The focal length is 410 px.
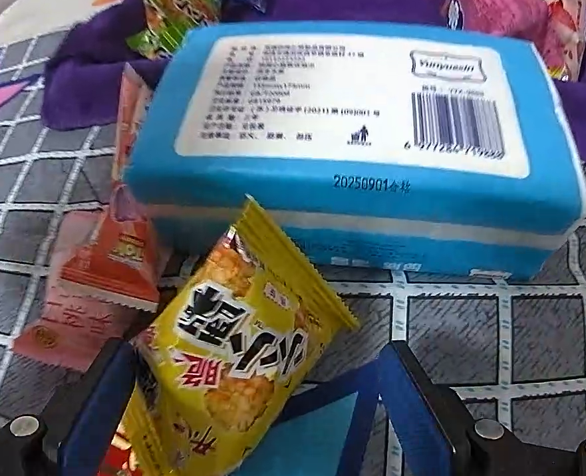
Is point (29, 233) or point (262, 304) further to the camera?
point (29, 233)

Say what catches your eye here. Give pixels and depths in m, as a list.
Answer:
- blue box (356, 145): 0.119 m
- yellow pack (243, 364): 0.099 m

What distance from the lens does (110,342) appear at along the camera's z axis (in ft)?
0.31

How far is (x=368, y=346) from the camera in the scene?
0.470 feet

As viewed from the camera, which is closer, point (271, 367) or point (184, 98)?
point (271, 367)

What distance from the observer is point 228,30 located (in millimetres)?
156

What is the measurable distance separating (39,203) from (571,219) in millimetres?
245

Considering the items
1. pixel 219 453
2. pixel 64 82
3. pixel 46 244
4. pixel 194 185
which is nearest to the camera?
pixel 219 453

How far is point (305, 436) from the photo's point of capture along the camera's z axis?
129mm

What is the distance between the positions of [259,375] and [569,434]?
0.12 m

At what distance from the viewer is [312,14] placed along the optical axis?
0.26m

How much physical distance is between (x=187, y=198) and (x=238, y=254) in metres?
0.05

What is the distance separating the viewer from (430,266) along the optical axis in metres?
0.15

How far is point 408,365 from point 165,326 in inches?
2.43

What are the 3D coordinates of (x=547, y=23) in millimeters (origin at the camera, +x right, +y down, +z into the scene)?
(140, -114, 167)

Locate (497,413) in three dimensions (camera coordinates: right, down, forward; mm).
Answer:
(75, 63, 125)

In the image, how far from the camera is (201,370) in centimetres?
9.6

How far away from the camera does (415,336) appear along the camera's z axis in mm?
143
